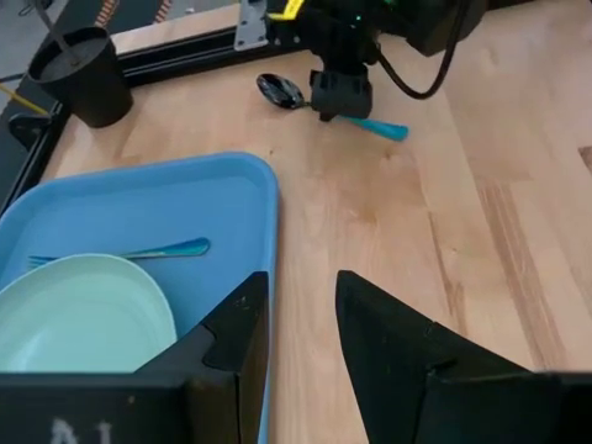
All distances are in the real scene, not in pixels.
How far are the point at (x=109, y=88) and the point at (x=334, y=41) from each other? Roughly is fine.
13 inches
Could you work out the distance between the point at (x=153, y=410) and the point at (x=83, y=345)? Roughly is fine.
16 inches
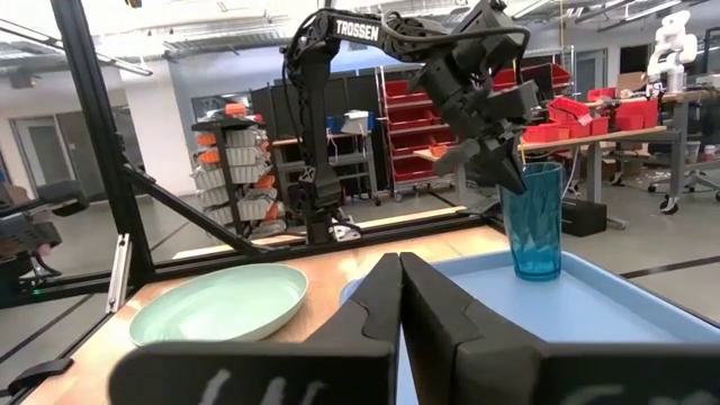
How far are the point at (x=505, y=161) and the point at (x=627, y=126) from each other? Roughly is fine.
108 inches
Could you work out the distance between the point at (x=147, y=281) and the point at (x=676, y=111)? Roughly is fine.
142 inches
